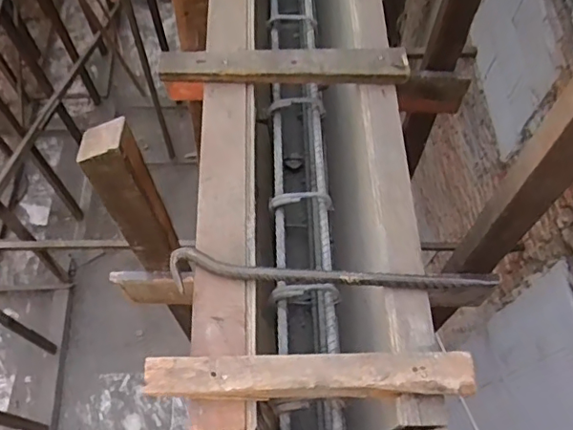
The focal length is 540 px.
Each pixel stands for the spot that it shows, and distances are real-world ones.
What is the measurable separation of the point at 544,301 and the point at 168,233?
5.562ft

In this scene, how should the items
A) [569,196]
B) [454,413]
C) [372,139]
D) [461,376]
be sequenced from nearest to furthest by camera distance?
[461,376]
[372,139]
[569,196]
[454,413]

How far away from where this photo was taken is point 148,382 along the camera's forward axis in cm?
56.5

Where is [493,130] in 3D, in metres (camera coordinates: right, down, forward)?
(0.977, -0.399, 2.541)

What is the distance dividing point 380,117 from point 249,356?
370 mm

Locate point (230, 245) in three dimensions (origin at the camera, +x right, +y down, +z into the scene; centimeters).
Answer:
(-6.8, 3.7, 65.9)

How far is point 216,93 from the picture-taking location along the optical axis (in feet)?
2.464

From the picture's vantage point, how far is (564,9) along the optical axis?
1855 mm

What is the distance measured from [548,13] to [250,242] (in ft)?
6.020

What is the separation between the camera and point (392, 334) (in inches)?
23.98

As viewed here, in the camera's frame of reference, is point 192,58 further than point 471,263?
No

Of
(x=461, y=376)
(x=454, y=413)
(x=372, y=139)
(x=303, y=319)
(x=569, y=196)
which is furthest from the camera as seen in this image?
(x=454, y=413)

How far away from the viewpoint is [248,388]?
1.850 ft

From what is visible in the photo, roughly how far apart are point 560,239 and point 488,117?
0.831m

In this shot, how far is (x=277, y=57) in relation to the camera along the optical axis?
0.756m

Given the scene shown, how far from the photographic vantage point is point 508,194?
81.5 centimetres

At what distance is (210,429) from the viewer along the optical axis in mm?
563

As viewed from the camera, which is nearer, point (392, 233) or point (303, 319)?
point (392, 233)

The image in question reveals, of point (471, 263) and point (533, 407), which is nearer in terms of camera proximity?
point (471, 263)

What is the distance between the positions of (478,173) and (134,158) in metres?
2.264

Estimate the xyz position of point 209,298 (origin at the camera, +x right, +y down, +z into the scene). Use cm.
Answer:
(-8.9, 9.7, 62.3)

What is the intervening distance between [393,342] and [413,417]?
0.080 meters

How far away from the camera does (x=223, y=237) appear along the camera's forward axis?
665 millimetres
